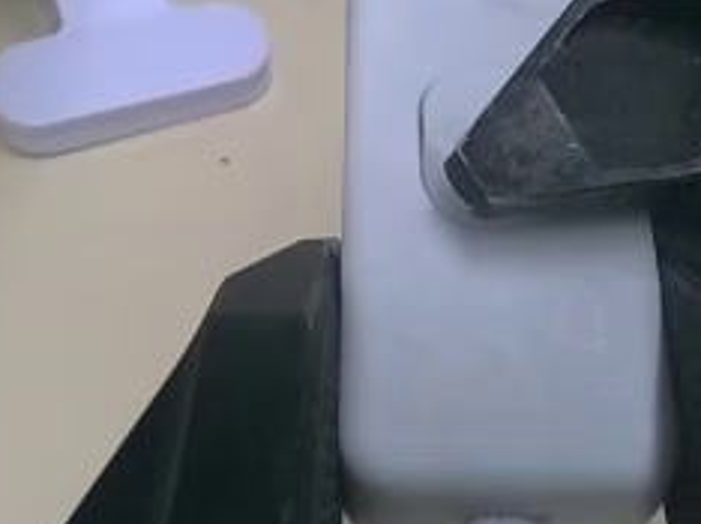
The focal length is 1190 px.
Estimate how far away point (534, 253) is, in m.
0.086
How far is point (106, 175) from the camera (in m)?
0.293
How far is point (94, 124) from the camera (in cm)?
29.5
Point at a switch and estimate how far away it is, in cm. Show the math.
Location: (498, 273)
Opposite edges: (346, 245), (651, 245)
Span in the image = 651 - 346 = 305 px
Real span ~ 2.2 cm
Distance from the camera = focal length * real span / span in the image = 1190 * 2.2 / 305 = 8.6 cm
